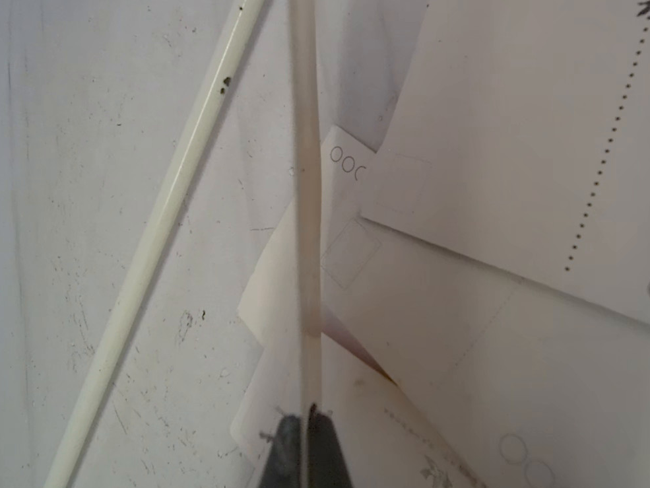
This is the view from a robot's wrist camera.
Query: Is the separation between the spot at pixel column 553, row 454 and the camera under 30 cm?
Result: yes
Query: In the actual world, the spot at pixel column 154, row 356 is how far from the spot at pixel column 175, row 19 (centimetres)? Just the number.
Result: 18.8
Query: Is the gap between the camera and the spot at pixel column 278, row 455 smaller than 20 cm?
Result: yes
